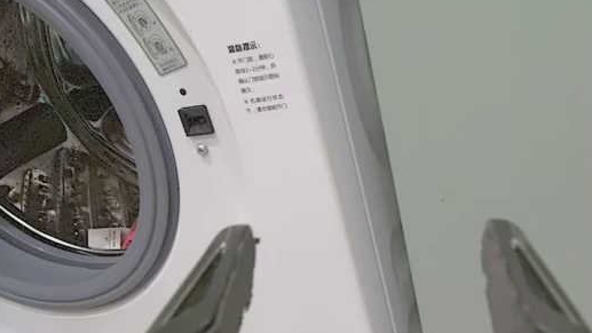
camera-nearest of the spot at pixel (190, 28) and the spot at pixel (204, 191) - the spot at pixel (190, 28)
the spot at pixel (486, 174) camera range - 36.3 centimeters
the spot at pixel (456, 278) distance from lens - 40.9 centimeters
